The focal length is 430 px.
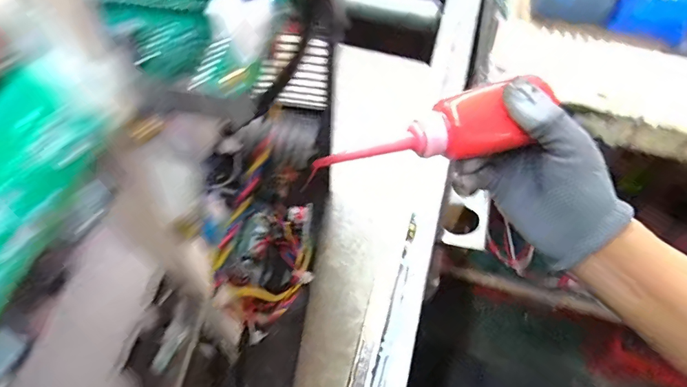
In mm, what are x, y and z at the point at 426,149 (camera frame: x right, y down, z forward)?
(54, -29, 281)

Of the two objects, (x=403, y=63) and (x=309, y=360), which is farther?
(x=403, y=63)

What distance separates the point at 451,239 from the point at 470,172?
0.459 ft

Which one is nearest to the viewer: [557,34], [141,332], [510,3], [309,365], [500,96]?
[141,332]

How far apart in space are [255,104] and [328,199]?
0.580ft

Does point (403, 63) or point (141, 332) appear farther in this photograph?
point (403, 63)

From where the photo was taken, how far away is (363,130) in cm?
53.0

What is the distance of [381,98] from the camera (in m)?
0.524

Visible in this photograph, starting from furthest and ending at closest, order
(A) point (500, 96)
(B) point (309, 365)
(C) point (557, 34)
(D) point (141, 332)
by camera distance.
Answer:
(C) point (557, 34), (B) point (309, 365), (A) point (500, 96), (D) point (141, 332)

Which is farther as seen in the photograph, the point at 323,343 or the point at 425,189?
the point at 425,189

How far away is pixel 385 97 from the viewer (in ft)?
1.716

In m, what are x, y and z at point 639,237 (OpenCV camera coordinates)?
(0.195, 0.029, 0.283)

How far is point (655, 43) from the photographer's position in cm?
50.6

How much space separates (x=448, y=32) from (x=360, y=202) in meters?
0.291

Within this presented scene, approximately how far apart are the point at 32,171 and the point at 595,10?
595 millimetres

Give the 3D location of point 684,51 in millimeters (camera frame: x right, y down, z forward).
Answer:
(401, -167, 507)

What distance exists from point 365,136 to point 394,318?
0.258 meters

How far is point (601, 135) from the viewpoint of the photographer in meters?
0.466

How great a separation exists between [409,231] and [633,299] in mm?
170

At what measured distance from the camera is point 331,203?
0.384 meters

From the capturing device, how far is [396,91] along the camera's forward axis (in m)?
0.518

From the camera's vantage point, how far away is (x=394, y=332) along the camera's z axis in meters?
0.331

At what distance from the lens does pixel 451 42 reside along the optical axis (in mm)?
546
